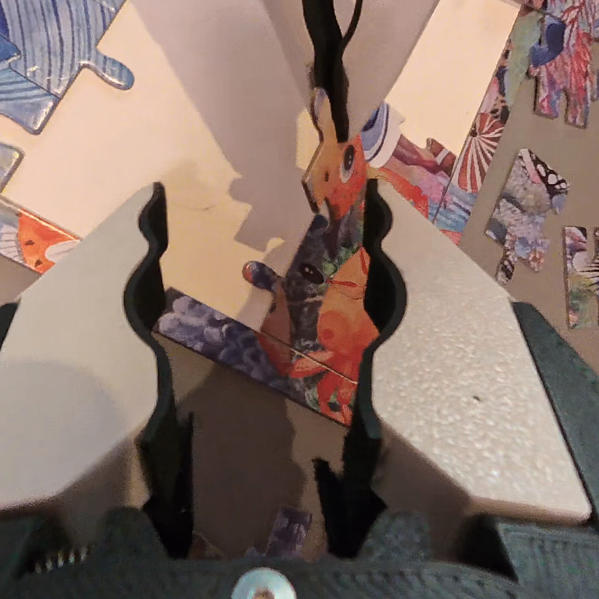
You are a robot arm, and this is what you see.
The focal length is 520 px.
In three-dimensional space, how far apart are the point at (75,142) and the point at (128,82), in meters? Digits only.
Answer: 0.026
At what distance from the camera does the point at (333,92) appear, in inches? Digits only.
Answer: 5.3
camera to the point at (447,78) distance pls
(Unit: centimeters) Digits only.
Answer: 21.6
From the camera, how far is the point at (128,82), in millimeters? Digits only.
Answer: 160
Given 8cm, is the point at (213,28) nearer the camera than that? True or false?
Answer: False.
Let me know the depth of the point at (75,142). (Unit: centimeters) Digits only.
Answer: 15.5
